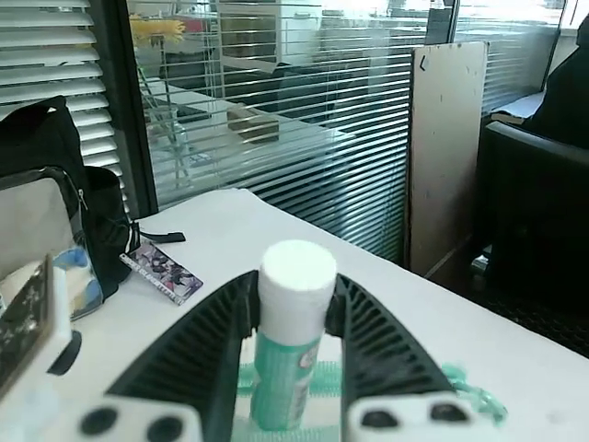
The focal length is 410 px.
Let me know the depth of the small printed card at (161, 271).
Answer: The small printed card at (161, 271) sits about 0.498 meters away.
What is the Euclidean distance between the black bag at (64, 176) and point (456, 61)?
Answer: About 0.982 meters, straight-line.
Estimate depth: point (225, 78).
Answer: Looks like 0.762 meters.
